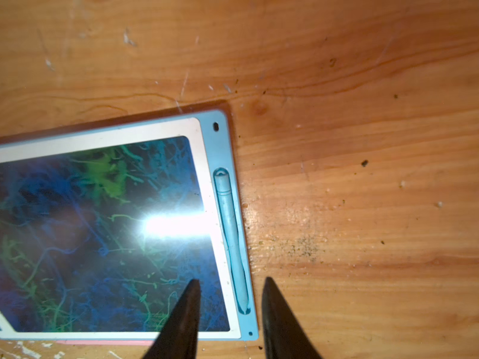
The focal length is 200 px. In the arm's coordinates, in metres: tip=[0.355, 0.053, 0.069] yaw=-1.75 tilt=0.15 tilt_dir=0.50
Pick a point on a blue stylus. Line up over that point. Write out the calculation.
Blue stylus: at (221, 173)
Going straight down, the gripper lands at: (240, 228)
Error right in the image ≈ -0.013 m
Error up in the image ≈ 0.038 m
Image right, in the arm's axes = (cos(yaw), sin(yaw)) = (cos(-1.75), sin(-1.75)) = (-0.178, -0.984)
Image up, in the arm's axes = (-sin(yaw), cos(yaw)) = (0.984, -0.178)
Move = error right · image right + error up · image up = -0.013 · (-0.178, -0.984) + 0.038 · (0.984, -0.178) = (0.040, 0.006) m
Goal = tip + move = (0.355, 0.053) + (0.040, 0.006) = (0.395, 0.059) m
Distance to move = √(0.040² + 0.006²) = 0.040 m
Lined up to begin with (within 0.02 m)? 0.040 ≥ 0.02, so no
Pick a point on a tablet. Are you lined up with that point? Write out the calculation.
Tablet: at (89, 225)
Going straight down, the gripper lands at: (240, 228)
Error right in the image ≈ -0.115 m
Error up in the image ≈ -0.005 m
Image right, in the arm's axes = (cos(yaw), sin(yaw)) = (cos(-1.75), sin(-1.75)) = (-0.178, -0.984)
Image up, in the arm's axes = (-sin(yaw), cos(yaw)) = (0.984, -0.178)
Move = error right · image right + error up · image up = -0.115 · (-0.178, -0.984) + (-0.005) · (0.984, -0.178) = (0.016, 0.114) m
Goal = tip + move = (0.355, 0.053) + (0.016, 0.114) = (0.371, 0.167) m
Distance to move = √(0.016² + 0.114²) = 0.115 m
Lined up (within 0.02 m)? 0.115 ≥ 0.02, so no
